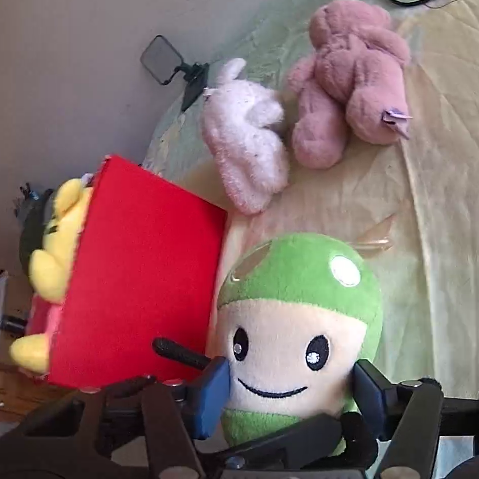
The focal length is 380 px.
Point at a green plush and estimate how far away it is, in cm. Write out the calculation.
Pixel: (298, 305)
Endpoints: (293, 233), (305, 417)
Span in pixels = sqrt((305 - 293)^2 + (417 - 233)^2) = 184 px
Actual span: about 6.9 cm
Distance from the camera = focal length * actual span / span in pixels = 380 * 6.9 / 184 = 14.2 cm
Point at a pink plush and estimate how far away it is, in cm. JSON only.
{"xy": [358, 33], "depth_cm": 24.1}
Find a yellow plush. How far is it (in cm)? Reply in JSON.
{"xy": [51, 264], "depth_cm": 24.9}
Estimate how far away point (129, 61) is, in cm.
61.5
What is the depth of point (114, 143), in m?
0.840
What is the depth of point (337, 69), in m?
0.239
